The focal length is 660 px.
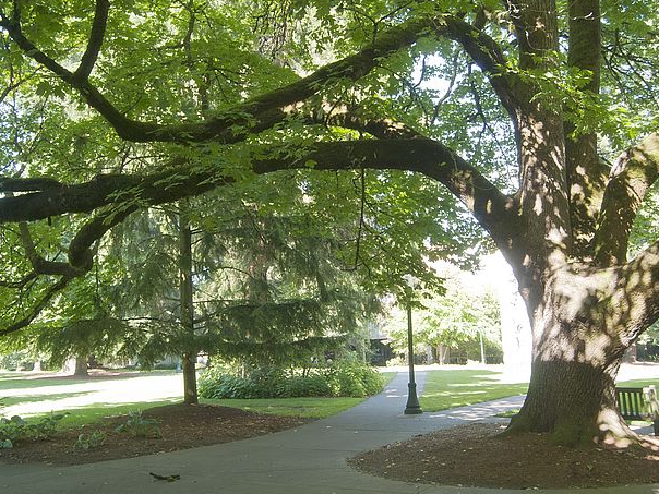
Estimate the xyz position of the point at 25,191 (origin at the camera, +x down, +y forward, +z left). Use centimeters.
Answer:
(-80, 942, 436)

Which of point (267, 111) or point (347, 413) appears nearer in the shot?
point (267, 111)

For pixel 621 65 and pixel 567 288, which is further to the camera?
pixel 621 65

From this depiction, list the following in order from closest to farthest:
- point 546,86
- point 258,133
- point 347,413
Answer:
1. point 546,86
2. point 258,133
3. point 347,413

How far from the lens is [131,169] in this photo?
14769 millimetres

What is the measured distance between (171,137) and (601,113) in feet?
17.7

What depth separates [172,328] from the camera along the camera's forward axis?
49.9 ft

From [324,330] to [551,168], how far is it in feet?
28.9

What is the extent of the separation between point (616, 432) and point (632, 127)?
4.11m

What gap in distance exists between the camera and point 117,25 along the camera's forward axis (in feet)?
32.8

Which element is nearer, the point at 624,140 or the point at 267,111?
the point at 267,111

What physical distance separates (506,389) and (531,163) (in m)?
17.0

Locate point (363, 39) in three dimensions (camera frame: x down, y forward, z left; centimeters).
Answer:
(-278, 898, -46)

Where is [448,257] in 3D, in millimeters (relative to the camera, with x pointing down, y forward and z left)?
(254, 15339, -2738)

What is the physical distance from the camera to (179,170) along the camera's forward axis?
29.2 ft

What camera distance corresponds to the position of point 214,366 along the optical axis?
2421cm

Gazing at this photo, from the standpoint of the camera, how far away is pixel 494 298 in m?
54.7

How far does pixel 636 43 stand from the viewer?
12492 millimetres

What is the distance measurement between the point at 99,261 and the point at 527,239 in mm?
10253

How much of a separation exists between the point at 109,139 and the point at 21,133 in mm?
1608

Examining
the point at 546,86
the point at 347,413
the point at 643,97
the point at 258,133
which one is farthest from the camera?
the point at 347,413

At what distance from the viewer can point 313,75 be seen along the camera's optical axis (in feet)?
29.4

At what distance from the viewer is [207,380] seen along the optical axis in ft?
77.8
